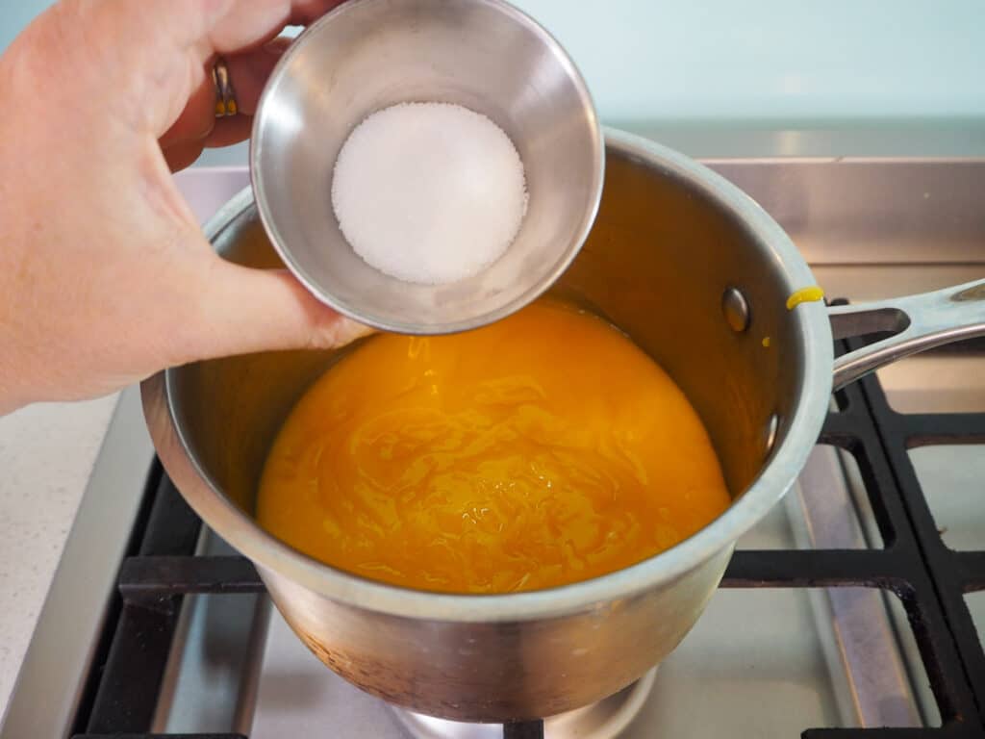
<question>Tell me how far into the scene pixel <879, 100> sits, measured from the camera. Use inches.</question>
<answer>18.3 in</answer>
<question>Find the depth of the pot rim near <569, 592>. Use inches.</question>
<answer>10.7 in</answer>
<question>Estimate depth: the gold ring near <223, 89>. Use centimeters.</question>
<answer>35.4 cm</answer>
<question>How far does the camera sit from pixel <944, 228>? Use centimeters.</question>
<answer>46.6 cm</answer>
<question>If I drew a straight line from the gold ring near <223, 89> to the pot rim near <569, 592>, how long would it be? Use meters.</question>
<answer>0.175 m</answer>
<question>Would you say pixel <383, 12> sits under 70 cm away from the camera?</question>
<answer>Yes</answer>
